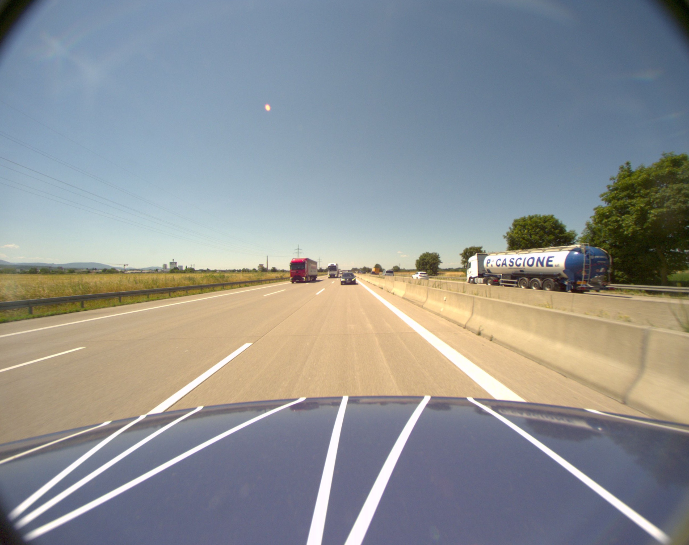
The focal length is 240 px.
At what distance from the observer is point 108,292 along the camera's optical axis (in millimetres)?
16451

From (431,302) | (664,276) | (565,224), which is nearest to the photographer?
(431,302)

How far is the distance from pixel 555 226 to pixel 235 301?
38.3 metres

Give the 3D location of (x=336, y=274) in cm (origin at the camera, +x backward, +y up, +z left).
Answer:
(-6415, 13, 247)

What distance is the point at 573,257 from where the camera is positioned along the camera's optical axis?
17.0m

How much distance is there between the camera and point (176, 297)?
1838 cm

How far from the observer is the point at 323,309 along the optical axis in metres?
10.7

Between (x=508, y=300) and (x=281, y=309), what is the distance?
888 cm

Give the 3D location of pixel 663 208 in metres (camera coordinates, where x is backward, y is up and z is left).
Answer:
(-17.95, 4.96, -23.61)

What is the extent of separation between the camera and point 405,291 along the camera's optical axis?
43.7ft

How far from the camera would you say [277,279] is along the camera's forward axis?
45.8m

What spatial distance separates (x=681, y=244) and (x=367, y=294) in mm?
24324

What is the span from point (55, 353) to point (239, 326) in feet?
12.9

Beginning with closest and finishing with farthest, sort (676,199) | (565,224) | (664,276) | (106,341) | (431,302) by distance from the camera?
(106,341) → (431,302) → (676,199) → (664,276) → (565,224)

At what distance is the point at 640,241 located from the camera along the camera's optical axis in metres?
20.9

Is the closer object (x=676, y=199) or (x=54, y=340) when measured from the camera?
(x=54, y=340)

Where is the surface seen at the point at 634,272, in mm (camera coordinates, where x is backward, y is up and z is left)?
(-14294, 180, -17081)

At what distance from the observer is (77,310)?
37.9 ft

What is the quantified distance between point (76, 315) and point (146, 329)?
6752 mm

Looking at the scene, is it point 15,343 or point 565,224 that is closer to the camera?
point 15,343

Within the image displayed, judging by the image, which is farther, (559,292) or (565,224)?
(565,224)

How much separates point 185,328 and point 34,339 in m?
3.80

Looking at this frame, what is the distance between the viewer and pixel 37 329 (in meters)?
8.34
